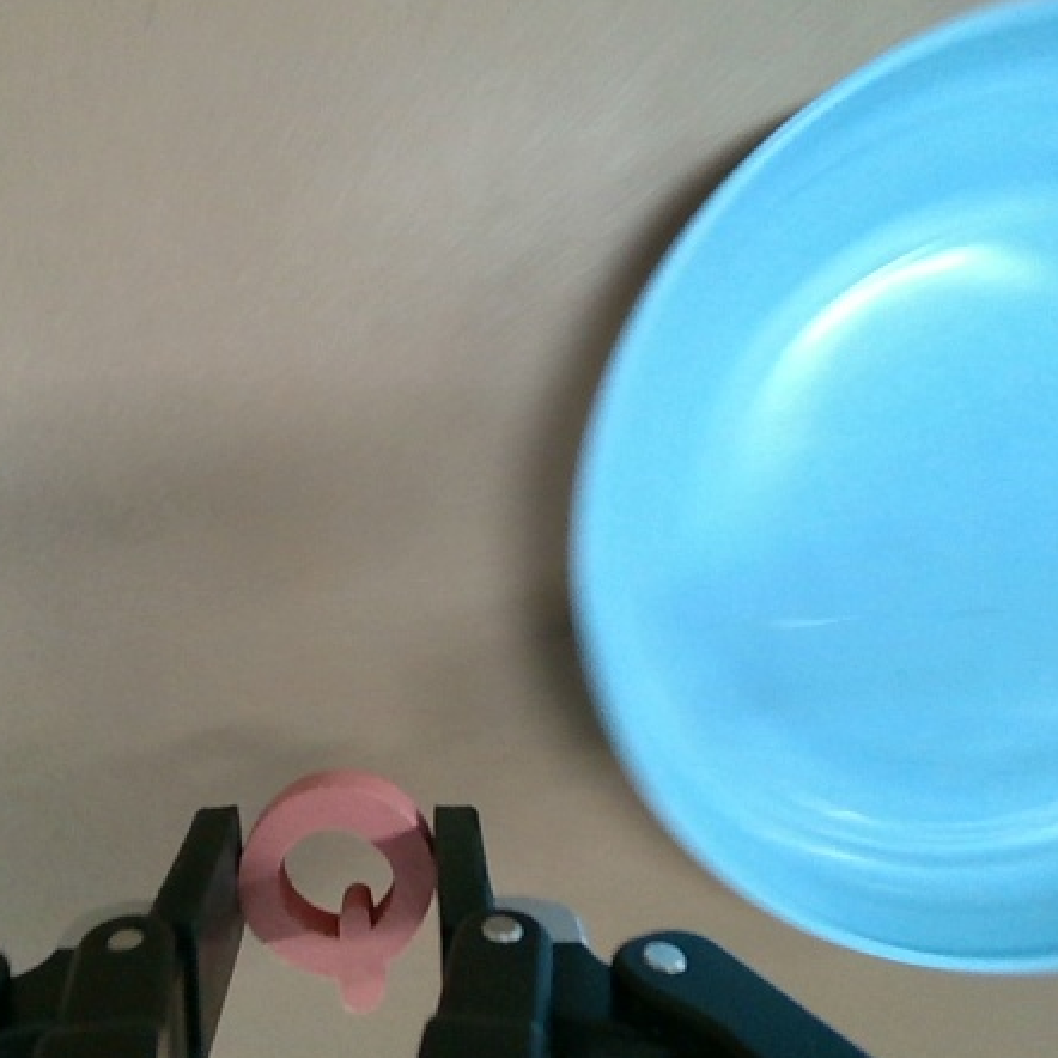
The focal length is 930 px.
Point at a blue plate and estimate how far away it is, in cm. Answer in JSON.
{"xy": [865, 532], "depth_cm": 20.7}
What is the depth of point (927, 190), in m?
0.191
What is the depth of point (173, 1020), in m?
0.106
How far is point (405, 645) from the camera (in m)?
0.214
